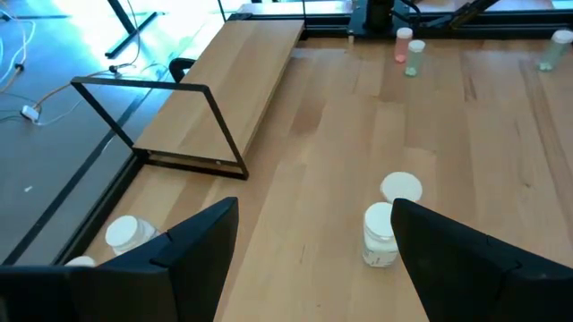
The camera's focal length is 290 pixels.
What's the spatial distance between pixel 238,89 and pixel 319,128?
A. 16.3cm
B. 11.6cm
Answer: A
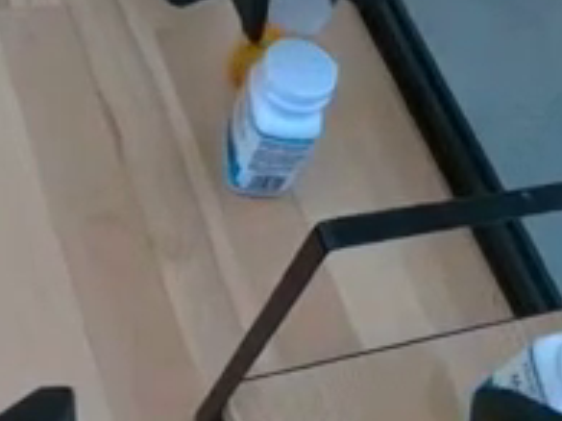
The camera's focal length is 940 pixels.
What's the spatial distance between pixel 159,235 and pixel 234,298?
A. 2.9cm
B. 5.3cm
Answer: B
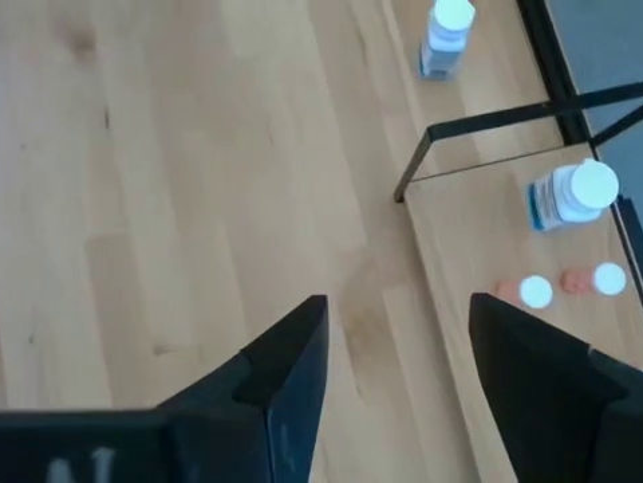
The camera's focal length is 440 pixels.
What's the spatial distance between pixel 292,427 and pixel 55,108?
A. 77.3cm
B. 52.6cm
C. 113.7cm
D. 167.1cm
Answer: B
